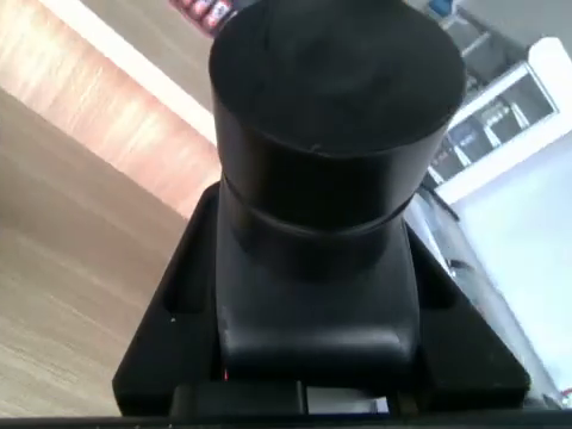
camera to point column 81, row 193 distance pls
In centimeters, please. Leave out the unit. 56.8
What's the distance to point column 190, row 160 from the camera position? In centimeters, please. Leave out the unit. 62.3
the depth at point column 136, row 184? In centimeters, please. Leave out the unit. 66.2
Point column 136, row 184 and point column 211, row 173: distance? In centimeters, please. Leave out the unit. 14.0
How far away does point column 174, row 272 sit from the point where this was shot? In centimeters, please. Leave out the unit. 8.8
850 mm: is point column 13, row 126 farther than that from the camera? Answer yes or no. No
